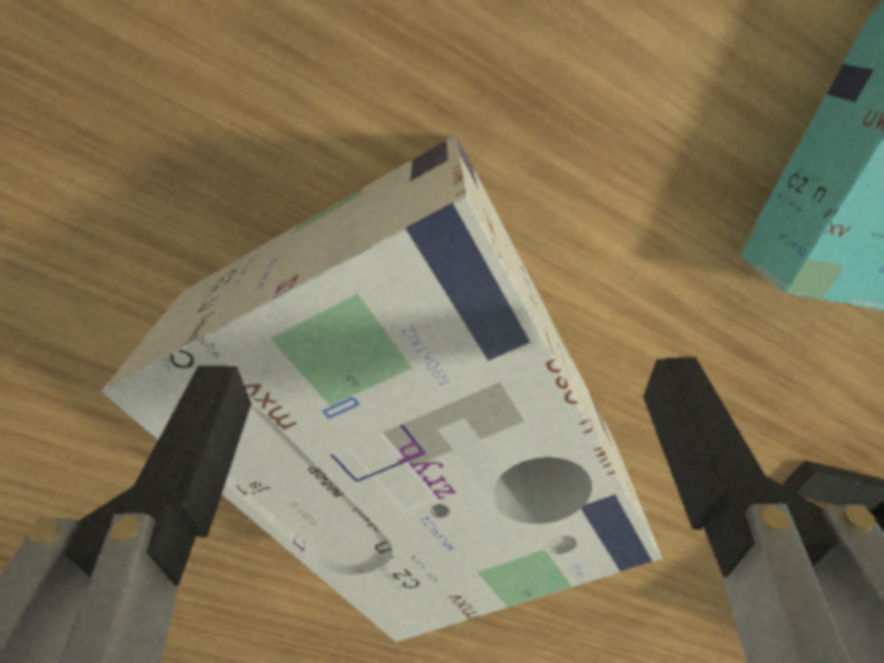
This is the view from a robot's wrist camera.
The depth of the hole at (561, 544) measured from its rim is 0.3 centimetres.
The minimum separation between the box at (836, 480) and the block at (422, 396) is 10.2 centimetres.
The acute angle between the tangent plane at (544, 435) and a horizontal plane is 0°.
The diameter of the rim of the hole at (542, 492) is 3.7 centimetres.
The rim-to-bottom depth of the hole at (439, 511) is 0.5 centimetres.
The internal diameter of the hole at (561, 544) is 1.2 centimetres.
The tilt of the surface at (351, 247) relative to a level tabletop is 89°.
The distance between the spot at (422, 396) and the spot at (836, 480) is 24.6 centimetres.
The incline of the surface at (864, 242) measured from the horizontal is 0°.
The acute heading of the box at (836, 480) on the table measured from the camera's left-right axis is 17°.
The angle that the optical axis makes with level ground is 57°.
